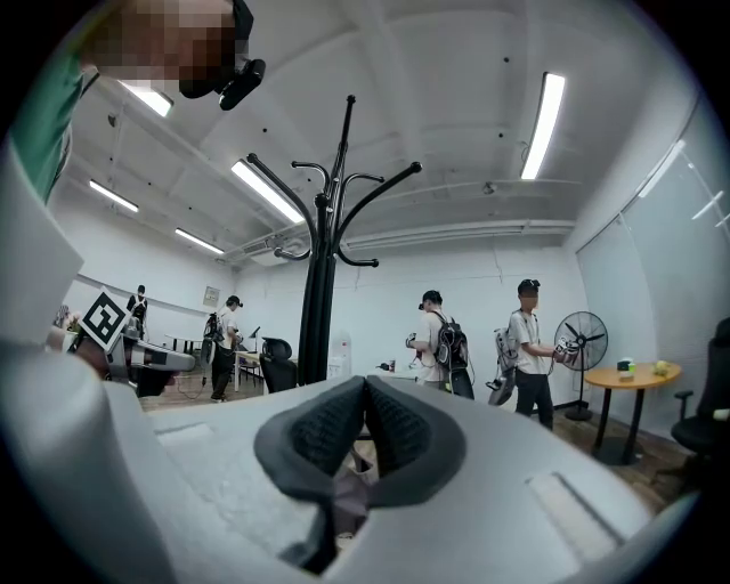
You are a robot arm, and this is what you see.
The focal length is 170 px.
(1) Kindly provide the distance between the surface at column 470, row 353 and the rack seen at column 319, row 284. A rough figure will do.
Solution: 9 feet.
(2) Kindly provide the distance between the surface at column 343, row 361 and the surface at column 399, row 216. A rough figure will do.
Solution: 9 feet.
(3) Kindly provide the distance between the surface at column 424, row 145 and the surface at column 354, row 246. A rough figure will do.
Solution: 7 feet.
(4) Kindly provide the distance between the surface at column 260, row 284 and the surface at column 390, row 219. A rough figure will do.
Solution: 13 feet.
